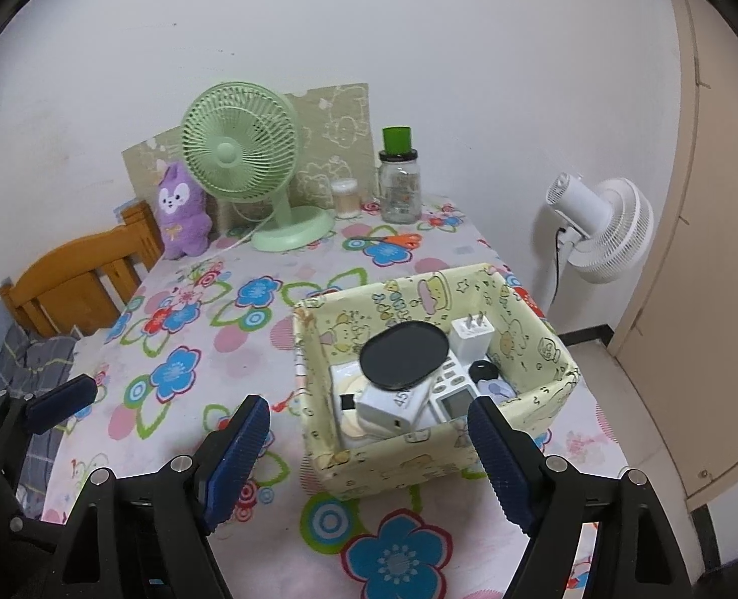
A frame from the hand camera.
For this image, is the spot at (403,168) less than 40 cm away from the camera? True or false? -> false
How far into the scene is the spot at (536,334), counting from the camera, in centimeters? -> 22.3 cm
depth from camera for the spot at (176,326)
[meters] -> 0.418 m
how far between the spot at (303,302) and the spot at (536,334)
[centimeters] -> 19.9 cm
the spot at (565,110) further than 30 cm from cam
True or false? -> true
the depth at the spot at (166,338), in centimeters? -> 40.0 cm
